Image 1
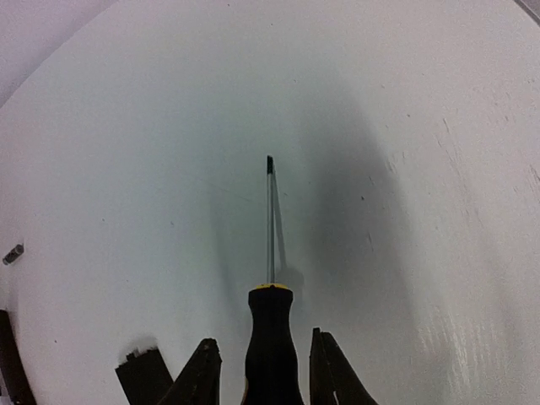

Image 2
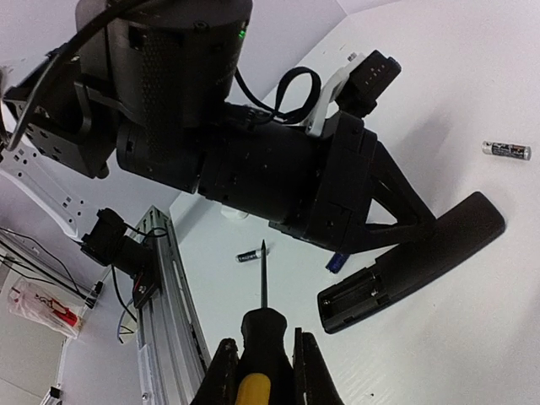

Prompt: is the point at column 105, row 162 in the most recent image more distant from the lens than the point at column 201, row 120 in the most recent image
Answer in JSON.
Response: {"estimate": true}

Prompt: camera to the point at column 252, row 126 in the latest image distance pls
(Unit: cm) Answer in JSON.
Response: {"estimate_cm": 14.7}

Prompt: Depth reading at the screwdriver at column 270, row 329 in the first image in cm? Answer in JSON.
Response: {"estimate_cm": 9.2}

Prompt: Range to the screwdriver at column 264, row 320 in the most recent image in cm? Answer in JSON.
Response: {"estimate_cm": 9.9}

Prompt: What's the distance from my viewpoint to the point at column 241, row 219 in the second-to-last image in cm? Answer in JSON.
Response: {"estimate_cm": 15.3}

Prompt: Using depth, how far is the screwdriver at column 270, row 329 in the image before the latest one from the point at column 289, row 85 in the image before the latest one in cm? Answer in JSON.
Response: {"estimate_cm": 14.1}

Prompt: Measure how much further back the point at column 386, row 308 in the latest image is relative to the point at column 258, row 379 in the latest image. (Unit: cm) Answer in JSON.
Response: {"estimate_cm": 11.1}

